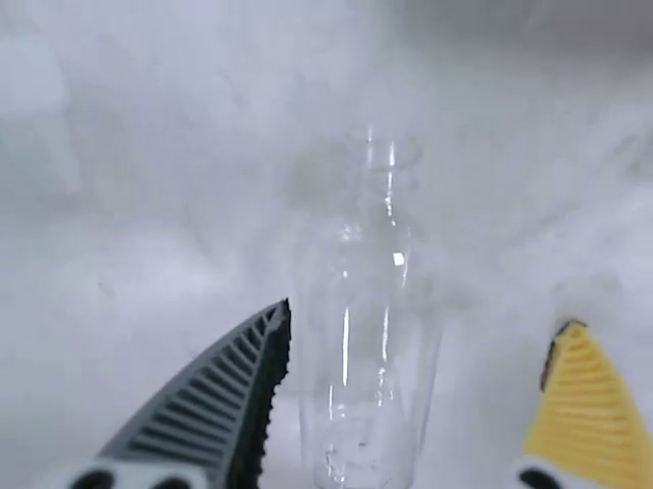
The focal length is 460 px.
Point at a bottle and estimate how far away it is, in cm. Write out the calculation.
Location: (368, 328)
Opposite edges: (296, 309), (434, 309)
Span in pixels = 434 - 296 = 138 px
Real span ≈ 4.7 cm
Distance = focal length × real span / span in pixels = 460 × 4.7 / 138 = 15.7 cm
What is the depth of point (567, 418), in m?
0.080
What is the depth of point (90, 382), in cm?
17.4
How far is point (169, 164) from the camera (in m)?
0.137
